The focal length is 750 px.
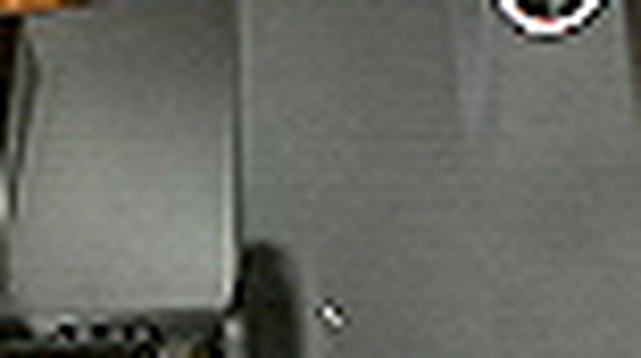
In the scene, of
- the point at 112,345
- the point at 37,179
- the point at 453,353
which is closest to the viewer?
the point at 112,345

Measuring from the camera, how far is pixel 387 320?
0.397 metres

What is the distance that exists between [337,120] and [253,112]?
4.9cm

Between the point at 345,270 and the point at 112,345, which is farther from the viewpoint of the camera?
the point at 345,270

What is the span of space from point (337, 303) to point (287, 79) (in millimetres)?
132

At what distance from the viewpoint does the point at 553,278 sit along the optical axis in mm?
393

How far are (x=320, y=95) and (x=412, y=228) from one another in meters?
0.092

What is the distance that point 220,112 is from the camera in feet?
1.532

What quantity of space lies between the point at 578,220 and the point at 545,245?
0.067ft

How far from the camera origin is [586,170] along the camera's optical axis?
40.3 centimetres

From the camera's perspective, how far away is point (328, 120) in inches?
16.89

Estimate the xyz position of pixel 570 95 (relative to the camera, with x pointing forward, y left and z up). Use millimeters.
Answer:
(411, -127, 42)

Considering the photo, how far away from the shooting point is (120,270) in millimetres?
470

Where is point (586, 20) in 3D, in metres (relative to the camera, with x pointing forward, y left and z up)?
(0.417, -0.135, 0.080)

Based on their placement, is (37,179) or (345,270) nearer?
(345,270)

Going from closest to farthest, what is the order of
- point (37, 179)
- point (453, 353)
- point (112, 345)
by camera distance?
point (112, 345)
point (453, 353)
point (37, 179)

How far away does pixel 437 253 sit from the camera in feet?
1.322

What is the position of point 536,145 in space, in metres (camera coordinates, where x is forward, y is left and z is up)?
(0.409, -0.110, 0.016)

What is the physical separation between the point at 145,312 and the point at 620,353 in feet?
0.864

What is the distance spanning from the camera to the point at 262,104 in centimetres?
43.9

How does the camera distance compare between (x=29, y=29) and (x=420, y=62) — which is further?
(x=29, y=29)

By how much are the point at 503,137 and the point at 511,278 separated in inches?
2.94

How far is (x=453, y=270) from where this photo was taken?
40.0 cm
